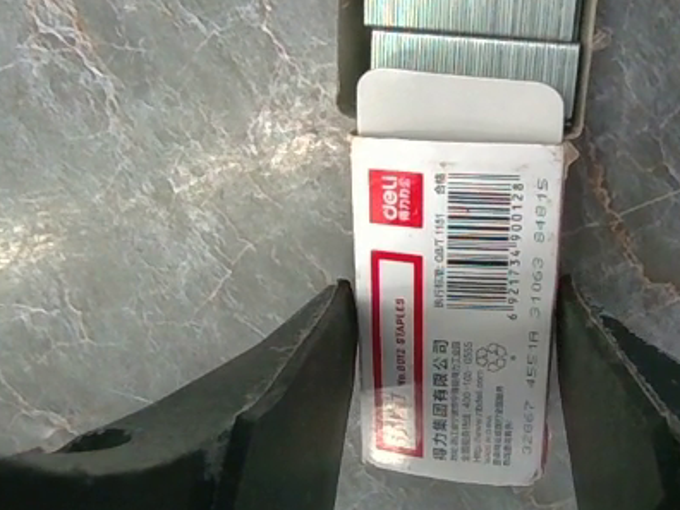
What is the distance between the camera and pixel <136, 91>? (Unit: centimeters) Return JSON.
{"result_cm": 15.4}

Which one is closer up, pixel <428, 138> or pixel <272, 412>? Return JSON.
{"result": "pixel <272, 412>"}

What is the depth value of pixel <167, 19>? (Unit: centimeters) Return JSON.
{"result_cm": 14.6}

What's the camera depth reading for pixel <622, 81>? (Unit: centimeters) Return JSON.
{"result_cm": 12.9}

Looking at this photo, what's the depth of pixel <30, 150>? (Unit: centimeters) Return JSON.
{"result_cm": 16.5}

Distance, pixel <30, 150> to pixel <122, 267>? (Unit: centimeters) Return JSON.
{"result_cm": 3.0}

